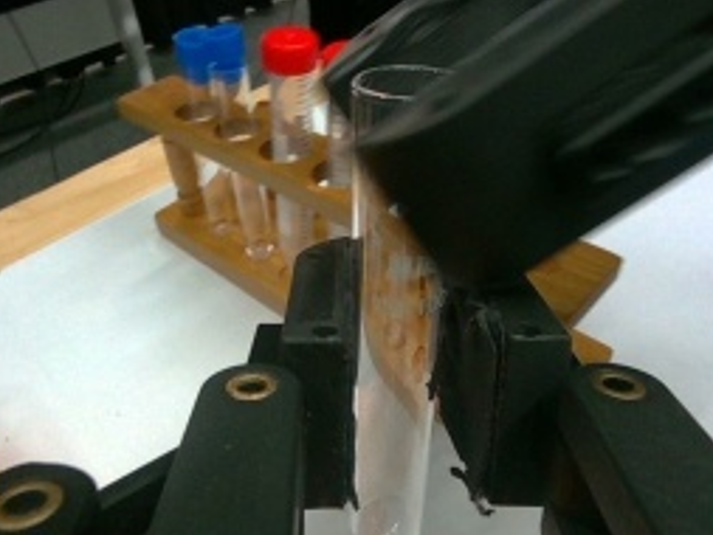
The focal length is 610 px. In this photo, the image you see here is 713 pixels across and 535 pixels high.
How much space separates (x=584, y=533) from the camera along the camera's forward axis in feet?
0.23

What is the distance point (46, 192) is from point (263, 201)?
8.81 inches

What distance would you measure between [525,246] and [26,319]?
303mm

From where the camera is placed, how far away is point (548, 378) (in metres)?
0.07

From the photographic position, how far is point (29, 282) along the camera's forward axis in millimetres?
329

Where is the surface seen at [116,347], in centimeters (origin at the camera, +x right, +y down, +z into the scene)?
(-11.5, 3.9, 29.0)

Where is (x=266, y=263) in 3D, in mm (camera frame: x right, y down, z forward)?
(-46, -2, 308)

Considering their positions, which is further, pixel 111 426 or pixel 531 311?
pixel 111 426

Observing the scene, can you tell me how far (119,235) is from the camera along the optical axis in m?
0.36

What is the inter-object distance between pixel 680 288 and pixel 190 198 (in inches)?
10.09

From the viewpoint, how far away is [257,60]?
2.14 meters

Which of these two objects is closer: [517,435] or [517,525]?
[517,435]

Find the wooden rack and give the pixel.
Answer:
(350, 218)

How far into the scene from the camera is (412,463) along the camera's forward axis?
99 mm

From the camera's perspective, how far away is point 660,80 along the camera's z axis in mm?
62

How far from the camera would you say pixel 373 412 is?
0.308ft

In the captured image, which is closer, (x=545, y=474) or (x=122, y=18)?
(x=545, y=474)

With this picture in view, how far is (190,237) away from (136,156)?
0.562 feet
